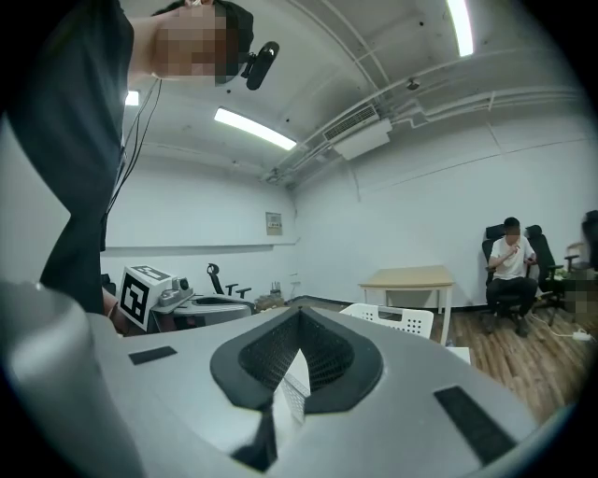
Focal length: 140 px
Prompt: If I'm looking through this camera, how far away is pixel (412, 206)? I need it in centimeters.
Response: 187.1 centimeters

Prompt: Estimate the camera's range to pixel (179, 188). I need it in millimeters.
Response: 2061 millimeters

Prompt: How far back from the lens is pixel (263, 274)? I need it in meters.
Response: 3.042 meters

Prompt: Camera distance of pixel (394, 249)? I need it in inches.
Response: 82.5 inches

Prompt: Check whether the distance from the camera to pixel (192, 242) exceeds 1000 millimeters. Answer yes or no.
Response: yes

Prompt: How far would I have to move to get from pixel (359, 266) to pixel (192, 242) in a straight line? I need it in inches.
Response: 121.5 inches

